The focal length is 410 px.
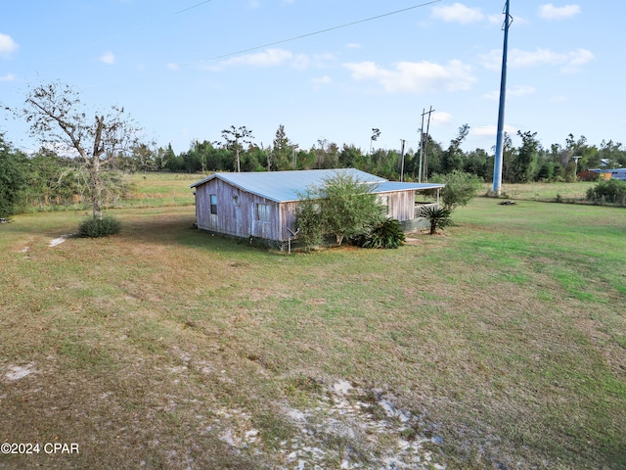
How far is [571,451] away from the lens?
4.55 metres

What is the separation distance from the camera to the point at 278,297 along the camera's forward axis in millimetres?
9945

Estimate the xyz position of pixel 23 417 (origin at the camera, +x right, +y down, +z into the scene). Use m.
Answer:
(-3.53, 2.22, 4.95)

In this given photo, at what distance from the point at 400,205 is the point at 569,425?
53.7 ft

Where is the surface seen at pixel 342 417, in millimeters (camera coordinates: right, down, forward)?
(384, 2346, 5223)

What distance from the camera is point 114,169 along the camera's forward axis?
17891 millimetres

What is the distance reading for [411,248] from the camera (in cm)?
1639

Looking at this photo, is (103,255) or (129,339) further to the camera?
(103,255)

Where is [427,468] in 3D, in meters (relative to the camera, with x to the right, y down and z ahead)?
(1.22, 2.47, 4.30)

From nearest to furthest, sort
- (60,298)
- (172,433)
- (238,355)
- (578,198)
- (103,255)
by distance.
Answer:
(172,433), (238,355), (60,298), (103,255), (578,198)

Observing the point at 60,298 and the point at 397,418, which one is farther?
the point at 60,298

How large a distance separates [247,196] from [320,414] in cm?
1236

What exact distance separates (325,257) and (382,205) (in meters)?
4.62

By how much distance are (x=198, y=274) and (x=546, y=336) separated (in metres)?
8.92

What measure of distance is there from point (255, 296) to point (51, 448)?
5.80 meters

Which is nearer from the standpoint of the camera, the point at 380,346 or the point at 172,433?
the point at 172,433

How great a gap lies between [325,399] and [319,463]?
1.29 metres

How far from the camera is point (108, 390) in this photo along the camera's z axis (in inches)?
221

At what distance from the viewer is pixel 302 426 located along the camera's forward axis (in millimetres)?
4984

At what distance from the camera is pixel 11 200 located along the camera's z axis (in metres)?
25.1

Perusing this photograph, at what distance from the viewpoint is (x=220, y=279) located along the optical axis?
1146cm

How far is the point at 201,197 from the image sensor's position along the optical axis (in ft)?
64.1

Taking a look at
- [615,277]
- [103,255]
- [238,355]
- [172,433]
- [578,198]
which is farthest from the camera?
[578,198]
